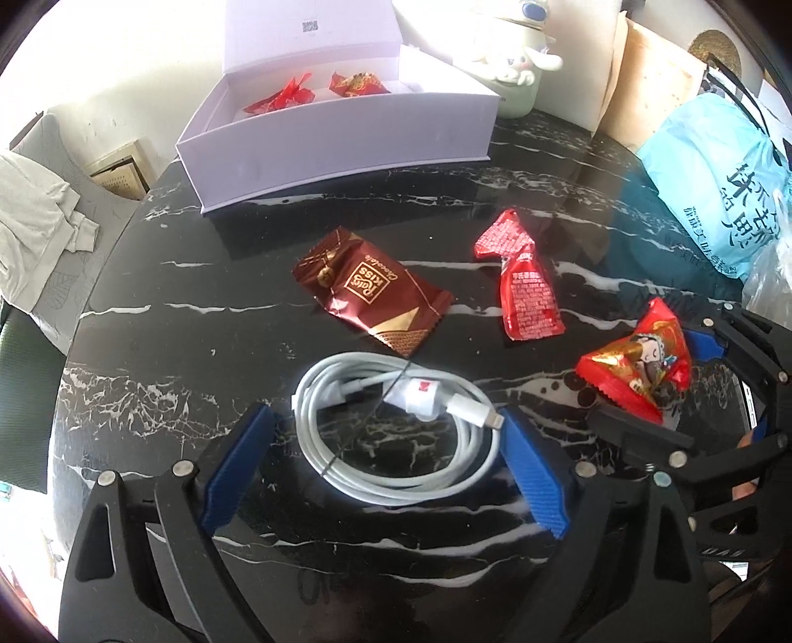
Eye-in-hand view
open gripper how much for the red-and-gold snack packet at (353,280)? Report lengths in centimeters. Approximately 3.6 cm.
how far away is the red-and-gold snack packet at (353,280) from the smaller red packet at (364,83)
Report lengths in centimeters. roughly 24.7 cm
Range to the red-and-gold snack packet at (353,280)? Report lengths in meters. 0.138 m, roughly.
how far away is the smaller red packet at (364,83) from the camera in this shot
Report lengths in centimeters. 24.4 cm or so.
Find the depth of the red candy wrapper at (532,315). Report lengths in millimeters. Somewhere near 136 mm.
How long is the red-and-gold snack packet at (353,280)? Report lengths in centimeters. I'd say 6.7 cm.
